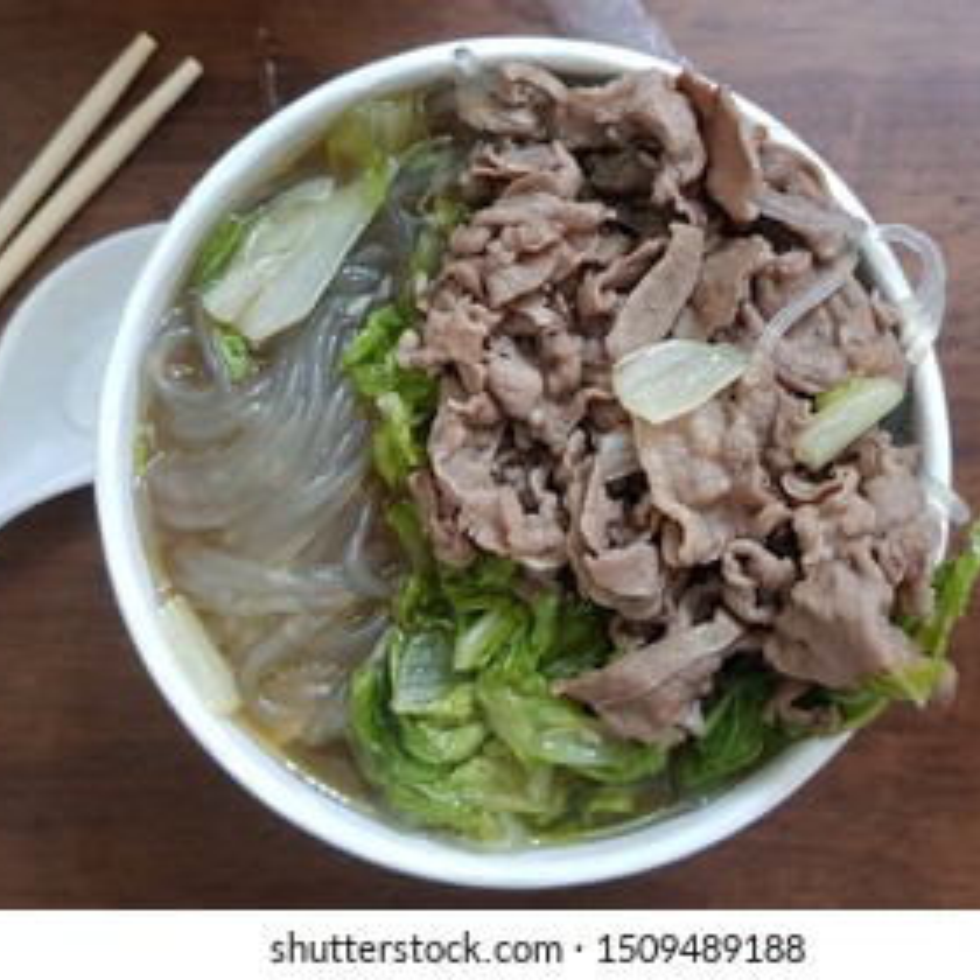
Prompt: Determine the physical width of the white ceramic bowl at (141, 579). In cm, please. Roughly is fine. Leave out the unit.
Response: 17

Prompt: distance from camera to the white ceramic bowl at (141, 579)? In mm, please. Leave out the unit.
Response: 532

